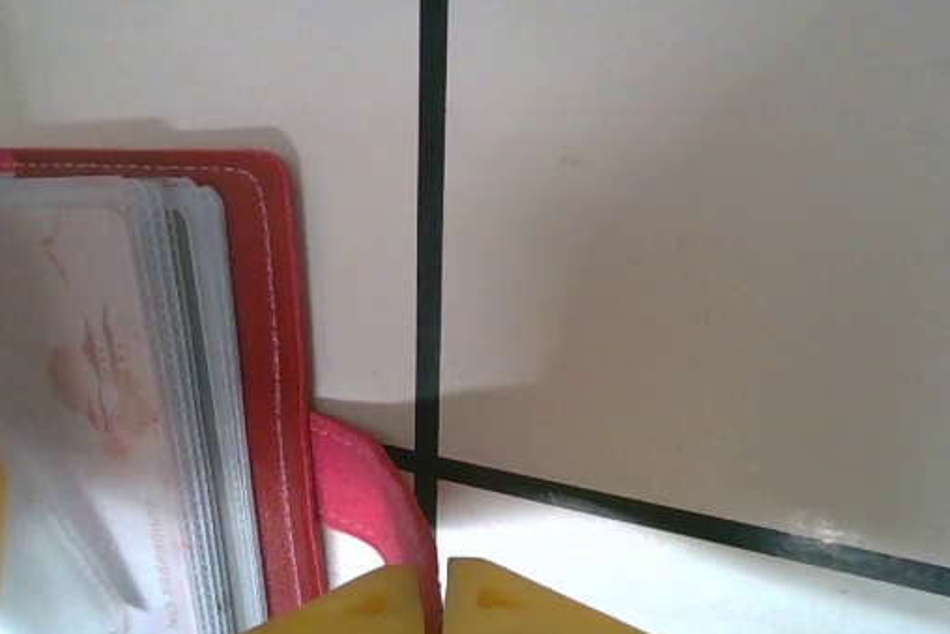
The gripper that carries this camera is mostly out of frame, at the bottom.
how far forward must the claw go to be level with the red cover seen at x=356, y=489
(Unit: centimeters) about 2.7 cm
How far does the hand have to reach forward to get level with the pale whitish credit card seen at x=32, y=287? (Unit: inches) about 1.6 in
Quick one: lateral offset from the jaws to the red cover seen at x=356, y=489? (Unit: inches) left by 0.5 in
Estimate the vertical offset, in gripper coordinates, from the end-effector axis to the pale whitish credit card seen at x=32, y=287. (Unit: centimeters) up by 2.6 cm
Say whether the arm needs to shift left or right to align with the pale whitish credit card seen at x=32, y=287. left
